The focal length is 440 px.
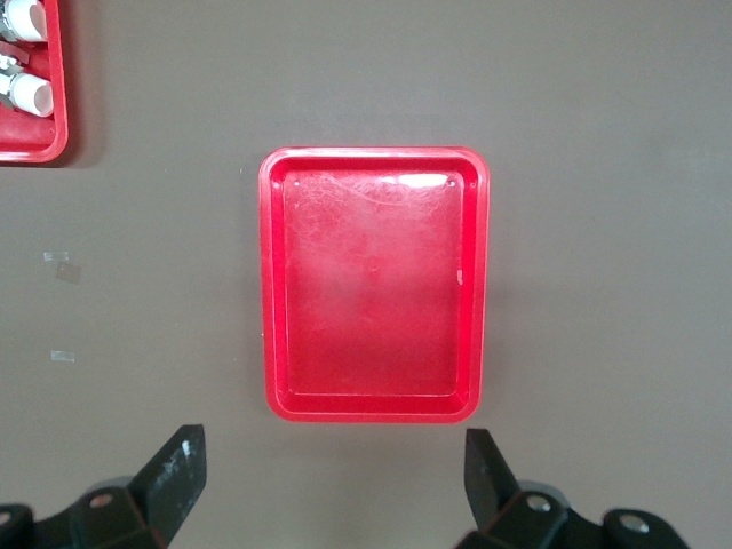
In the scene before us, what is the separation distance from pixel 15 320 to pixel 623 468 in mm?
827

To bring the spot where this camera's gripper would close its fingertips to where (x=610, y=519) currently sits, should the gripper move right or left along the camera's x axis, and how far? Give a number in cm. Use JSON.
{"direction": "right", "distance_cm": 6.5}

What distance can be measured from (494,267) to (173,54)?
463 mm

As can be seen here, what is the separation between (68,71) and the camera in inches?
20.60

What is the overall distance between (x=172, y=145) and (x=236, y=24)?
16.1cm

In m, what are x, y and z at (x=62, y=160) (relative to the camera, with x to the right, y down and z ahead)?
(-0.378, -0.143, 0.540)

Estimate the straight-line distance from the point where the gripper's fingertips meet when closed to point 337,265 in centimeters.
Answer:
39.6

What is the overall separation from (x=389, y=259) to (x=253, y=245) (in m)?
0.17

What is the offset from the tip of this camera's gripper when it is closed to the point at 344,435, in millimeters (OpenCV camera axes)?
(-21, 151, 423)

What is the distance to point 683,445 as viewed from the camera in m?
0.58

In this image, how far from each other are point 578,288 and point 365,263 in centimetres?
26.8

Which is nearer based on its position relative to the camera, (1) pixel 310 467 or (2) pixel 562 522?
(2) pixel 562 522

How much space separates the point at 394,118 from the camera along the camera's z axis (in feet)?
1.72

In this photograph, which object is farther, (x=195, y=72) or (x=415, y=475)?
(x=415, y=475)

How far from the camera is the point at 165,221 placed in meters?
0.55

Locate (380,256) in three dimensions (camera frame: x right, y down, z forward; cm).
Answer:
(1.4, -2.4, 55.0)

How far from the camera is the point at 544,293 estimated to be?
0.55 metres

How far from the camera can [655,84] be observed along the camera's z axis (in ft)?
1.69

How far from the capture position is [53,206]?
54.9 cm

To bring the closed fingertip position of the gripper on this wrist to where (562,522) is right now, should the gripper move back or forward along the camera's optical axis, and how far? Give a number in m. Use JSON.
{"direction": "back", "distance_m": 0.065}

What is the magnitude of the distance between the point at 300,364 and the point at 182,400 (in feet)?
0.55

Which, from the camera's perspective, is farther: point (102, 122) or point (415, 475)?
point (415, 475)

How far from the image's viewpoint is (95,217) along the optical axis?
550 millimetres

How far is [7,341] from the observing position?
576 mm

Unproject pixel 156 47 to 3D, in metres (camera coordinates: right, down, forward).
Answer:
(-0.252, -0.271, 0.518)
